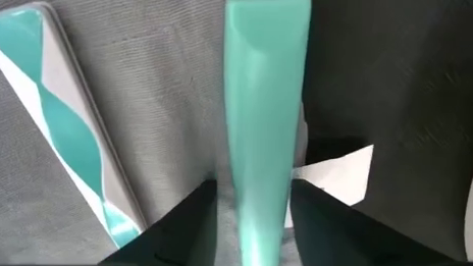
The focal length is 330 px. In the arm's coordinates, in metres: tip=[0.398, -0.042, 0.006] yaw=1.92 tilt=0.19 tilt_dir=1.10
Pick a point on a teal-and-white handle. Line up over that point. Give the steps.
Teal-and-white handle: pixel (19, 32)
Spot straight below the gripper: (261, 197)
Gap right in the picture: about -0.059 m
Gap up in the picture: about 0.054 m
Picture right, in the arm's axes = (cos(yaw), sin(yaw)) = (cos(1.92), sin(1.92)) = (-0.342, 0.940)
Picture up, in the arm's axes = (-sin(yaw), cos(yaw)) = (-0.940, -0.342)
Move = gap right * picture right + gap up * picture up = -0.059 * (-0.342, 0.940) + 0.054 * (-0.940, -0.342) = (-0.031, -0.074) m
Goal = tip + move = (0.398, -0.042) + (-0.031, -0.074) = (0.367, -0.116) m
Distance to move = sqrt((-0.031)^2 + (-0.074)^2) = 0.080 m
Lined up before moving (within 0.02 m)? 0.080 >= 0.02, so no
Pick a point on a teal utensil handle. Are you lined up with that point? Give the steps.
Teal utensil handle: pixel (266, 16)
Spot straight below the gripper: (261, 197)
Gap right in the picture: about -0.003 m
Gap up in the picture: about 0.056 m
Picture right, in the arm's axes = (cos(yaw), sin(yaw)) = (cos(1.92), sin(1.92)) = (-0.342, 0.940)
Picture up, in the arm's axes = (-sin(yaw), cos(yaw)) = (-0.940, -0.342)
Move = gap right * picture right + gap up * picture up = -0.003 * (-0.342, 0.940) + 0.056 * (-0.940, -0.342) = (-0.052, -0.022) m
Goal = tip + move = (0.398, -0.042) + (-0.052, -0.022) = (0.346, -0.064) m
Distance to move = sqrt((-0.052)^2 + (-0.022)^2) = 0.056 m
Lined up (within 0.02 m)? 0.056 >= 0.02, so no
